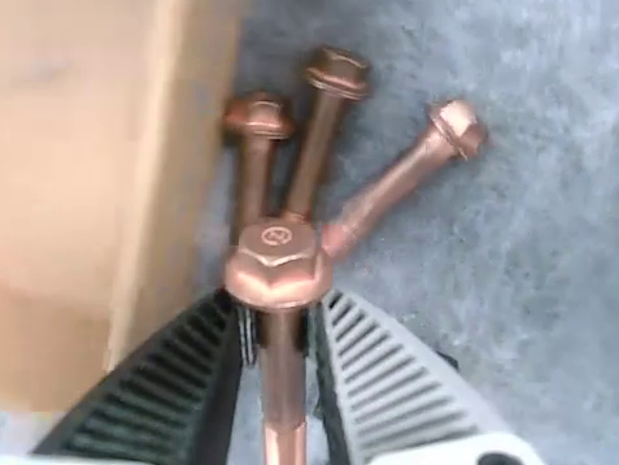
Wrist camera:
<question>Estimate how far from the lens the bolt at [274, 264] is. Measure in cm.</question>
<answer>11.7 centimetres, roughly.</answer>
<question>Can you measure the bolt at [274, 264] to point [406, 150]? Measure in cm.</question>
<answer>Around 6.4 centimetres.</answer>
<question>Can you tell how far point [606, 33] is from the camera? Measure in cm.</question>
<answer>Approximately 14.8 centimetres.</answer>
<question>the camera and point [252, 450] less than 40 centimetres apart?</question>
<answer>Yes</answer>
